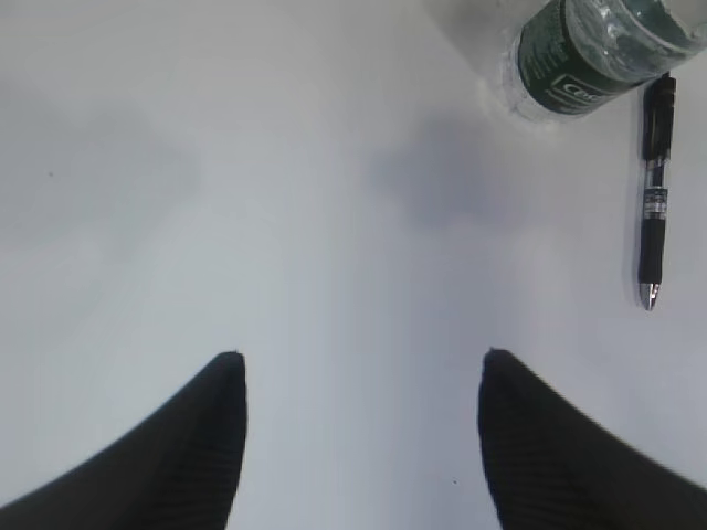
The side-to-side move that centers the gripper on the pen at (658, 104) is 17.7 centimetres right.
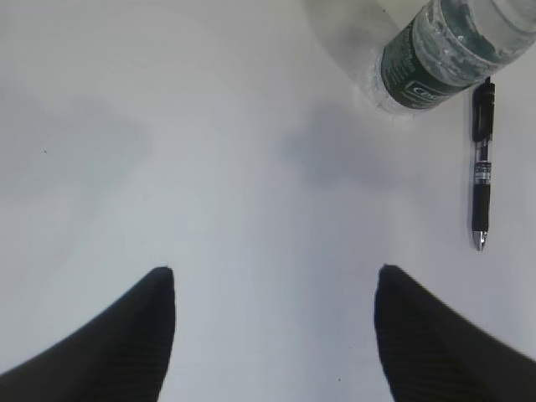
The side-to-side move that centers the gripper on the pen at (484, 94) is 17.5 centimetres right.
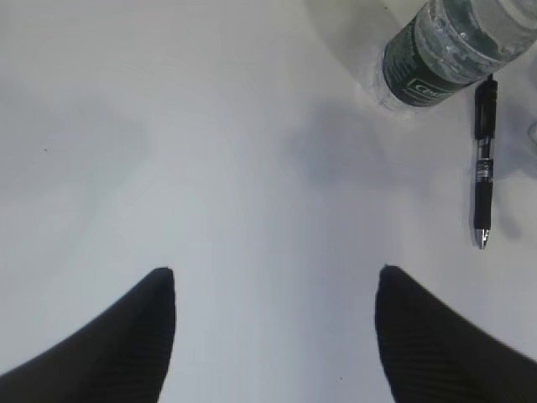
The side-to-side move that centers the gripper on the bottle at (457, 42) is 10.3 centimetres right.
